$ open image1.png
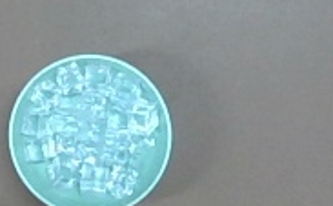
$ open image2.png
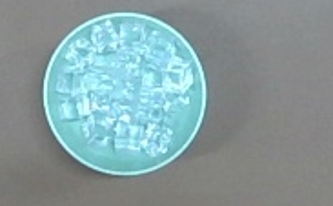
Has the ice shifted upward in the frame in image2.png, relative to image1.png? yes
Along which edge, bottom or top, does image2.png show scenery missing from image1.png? bottom
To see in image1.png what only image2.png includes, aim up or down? down
